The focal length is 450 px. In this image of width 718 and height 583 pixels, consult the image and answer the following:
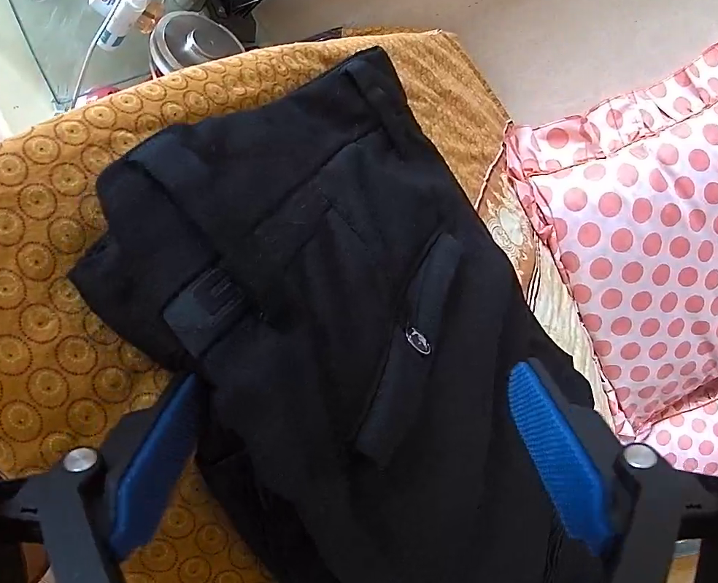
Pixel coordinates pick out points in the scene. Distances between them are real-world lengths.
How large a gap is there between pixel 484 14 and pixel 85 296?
58.6 centimetres

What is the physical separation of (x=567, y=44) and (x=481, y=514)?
55.3cm

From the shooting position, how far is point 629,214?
0.435 meters

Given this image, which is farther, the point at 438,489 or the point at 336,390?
the point at 438,489

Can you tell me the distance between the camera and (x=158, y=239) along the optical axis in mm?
103

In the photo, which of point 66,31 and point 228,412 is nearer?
point 228,412

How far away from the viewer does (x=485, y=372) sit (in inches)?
8.04

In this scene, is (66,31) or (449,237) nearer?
(449,237)

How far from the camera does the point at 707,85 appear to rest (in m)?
0.392

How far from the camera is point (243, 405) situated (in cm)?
10.4

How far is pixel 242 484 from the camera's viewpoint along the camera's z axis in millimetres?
114

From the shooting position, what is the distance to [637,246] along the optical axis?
44.5 centimetres

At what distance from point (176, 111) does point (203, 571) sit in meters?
0.152

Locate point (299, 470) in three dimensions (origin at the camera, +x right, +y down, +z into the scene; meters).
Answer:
(-0.016, 0.047, 0.111)

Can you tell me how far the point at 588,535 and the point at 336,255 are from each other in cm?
11.3

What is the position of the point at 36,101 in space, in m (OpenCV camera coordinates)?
(-0.343, -0.191, 0.351)

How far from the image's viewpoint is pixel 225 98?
0.160 m

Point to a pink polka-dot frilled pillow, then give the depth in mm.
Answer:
(680, 242), 434 mm

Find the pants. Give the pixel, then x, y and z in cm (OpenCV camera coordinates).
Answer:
[337, 242], at (-0.7, -1.7, 15.3)
